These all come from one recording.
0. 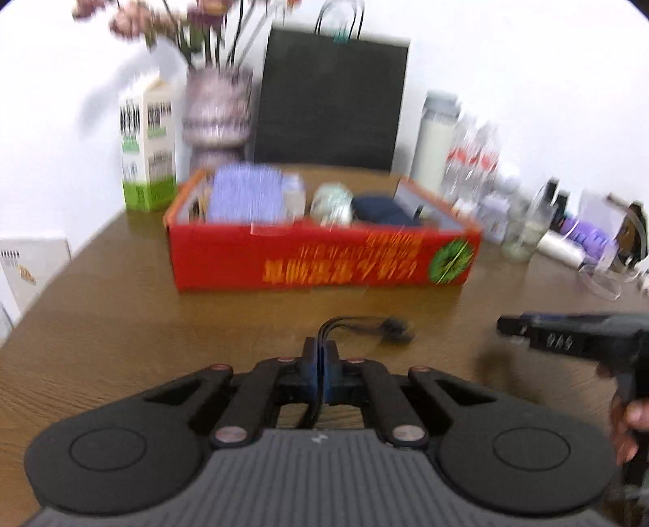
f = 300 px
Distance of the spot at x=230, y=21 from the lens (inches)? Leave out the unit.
14.3
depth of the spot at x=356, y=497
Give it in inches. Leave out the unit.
1.6
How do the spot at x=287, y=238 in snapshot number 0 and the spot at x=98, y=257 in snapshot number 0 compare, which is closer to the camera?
spot at x=287, y=238 in snapshot number 0
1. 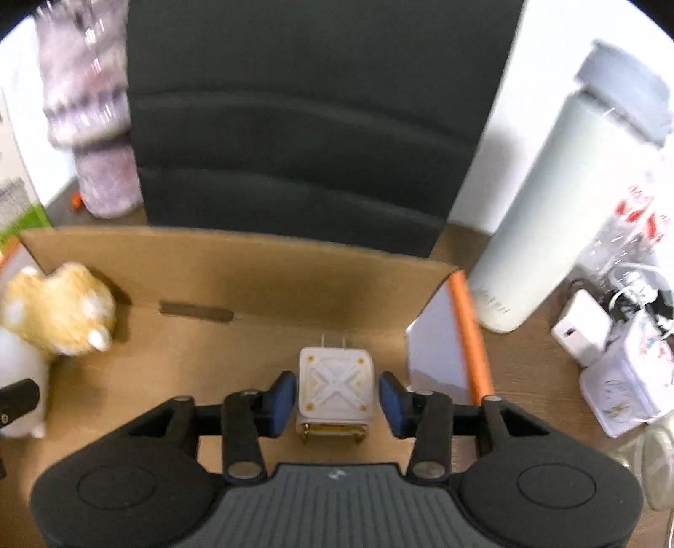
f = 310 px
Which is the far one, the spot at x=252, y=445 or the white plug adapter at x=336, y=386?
white plug adapter at x=336, y=386
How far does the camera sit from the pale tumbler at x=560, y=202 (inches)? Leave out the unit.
5.8
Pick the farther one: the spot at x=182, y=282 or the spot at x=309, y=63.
spot at x=182, y=282
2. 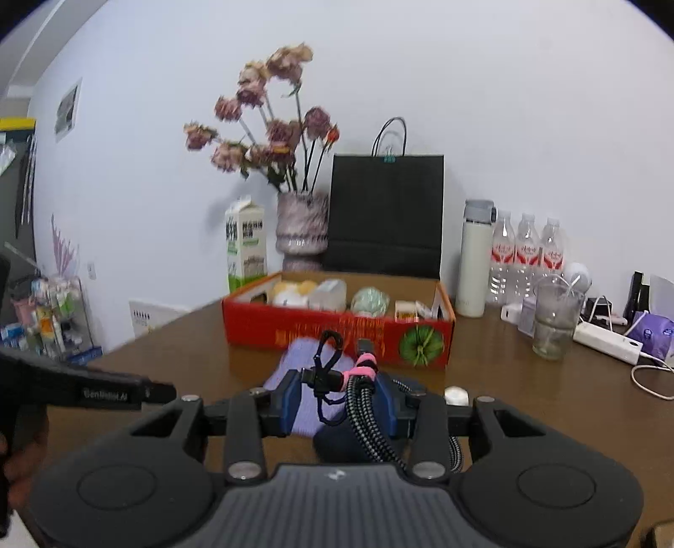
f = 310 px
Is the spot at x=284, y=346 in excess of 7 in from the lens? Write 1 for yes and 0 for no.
1
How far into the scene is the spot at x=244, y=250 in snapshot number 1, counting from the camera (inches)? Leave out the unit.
6.3
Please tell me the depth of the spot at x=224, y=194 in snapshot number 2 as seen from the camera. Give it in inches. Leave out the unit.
34.0
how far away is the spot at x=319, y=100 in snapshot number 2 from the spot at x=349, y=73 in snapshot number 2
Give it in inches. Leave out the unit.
4.4
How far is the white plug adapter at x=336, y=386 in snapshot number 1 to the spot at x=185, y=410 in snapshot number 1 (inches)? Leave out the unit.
3.1
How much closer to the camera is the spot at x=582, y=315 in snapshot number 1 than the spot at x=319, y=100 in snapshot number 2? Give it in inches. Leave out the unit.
18.3
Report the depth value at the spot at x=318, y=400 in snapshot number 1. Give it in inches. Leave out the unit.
5.7
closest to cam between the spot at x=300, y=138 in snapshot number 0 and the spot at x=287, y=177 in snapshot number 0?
spot at x=287, y=177 in snapshot number 0
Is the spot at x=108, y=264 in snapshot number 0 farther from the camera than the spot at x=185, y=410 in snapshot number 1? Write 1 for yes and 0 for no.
1
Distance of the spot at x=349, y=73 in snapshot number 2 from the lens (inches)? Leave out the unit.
25.4
